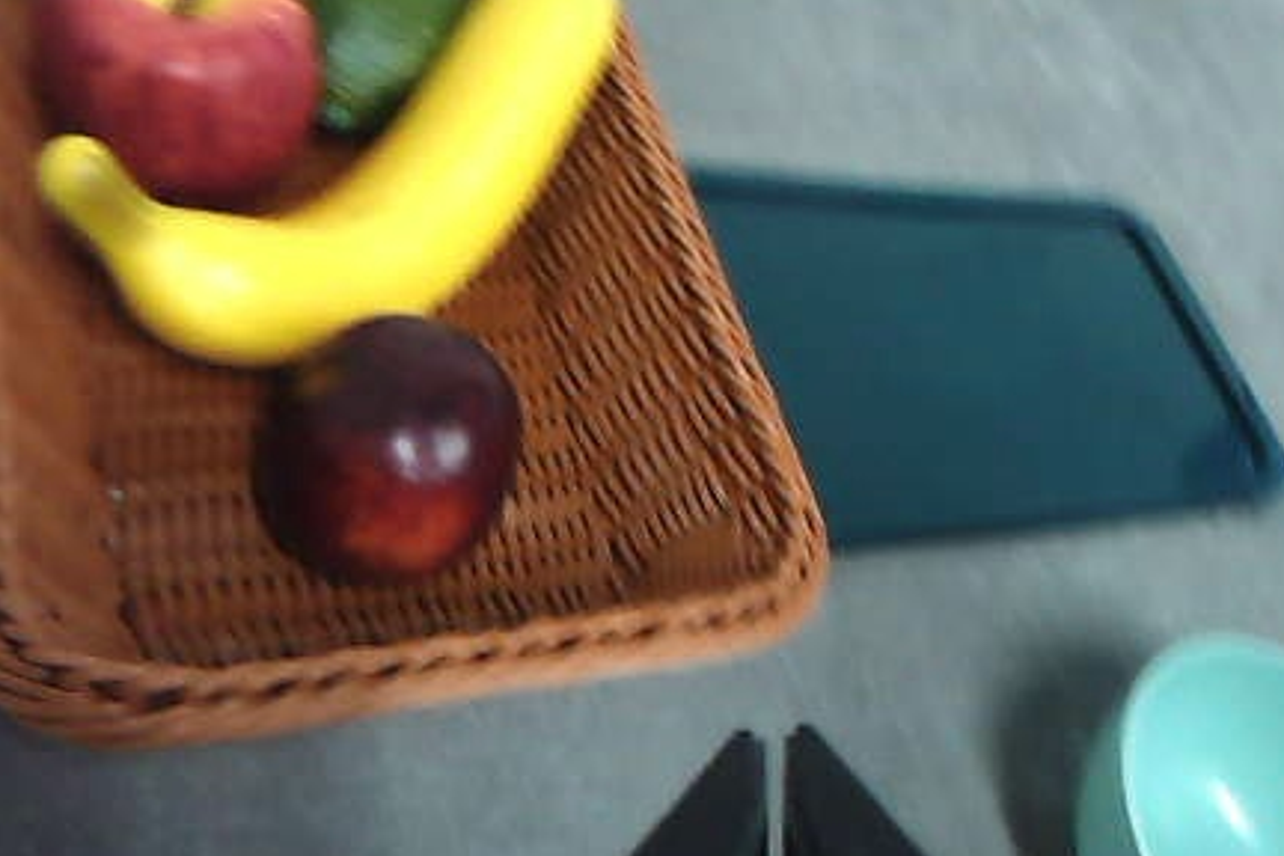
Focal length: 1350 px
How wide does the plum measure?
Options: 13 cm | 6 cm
6 cm
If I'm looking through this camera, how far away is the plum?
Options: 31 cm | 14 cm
31 cm
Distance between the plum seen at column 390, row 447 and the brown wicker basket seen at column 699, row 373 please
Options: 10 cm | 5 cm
10 cm
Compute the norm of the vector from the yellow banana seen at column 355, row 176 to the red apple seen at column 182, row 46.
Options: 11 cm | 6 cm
6 cm
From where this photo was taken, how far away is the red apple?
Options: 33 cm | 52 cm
33 cm
